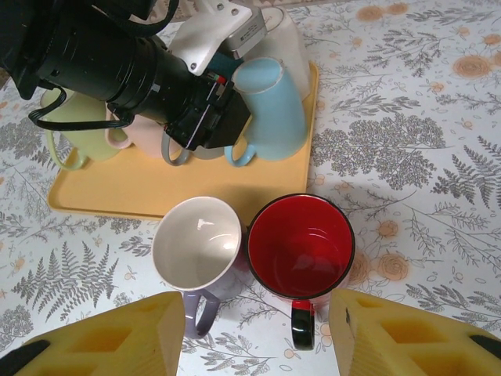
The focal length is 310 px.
**A vertical partition drawn in the image halfway between the lilac mug at x=199, y=256 and the white mug at x=282, y=45 splits the picture in two. Which part holds the lilac mug at x=199, y=256: left or right?**
left

**Swinging the camera left or right would put the yellow tray at x=129, y=186 farther from the centre of view. Which is it?**
right

**When adding a border on one side to centre the yellow tray at x=129, y=186, which side gets the border, right or left?**
left

**If the photo is trimmed a little at a time from the bottom, which of the white mug at x=282, y=45 or the lilac mug at x=199, y=256 gets cut off first?**
the lilac mug

**Is it accurate to tell a viewer of this photo that the white mug at x=282, y=45 sits on the right side of the lilac mug at x=199, y=256?**
yes

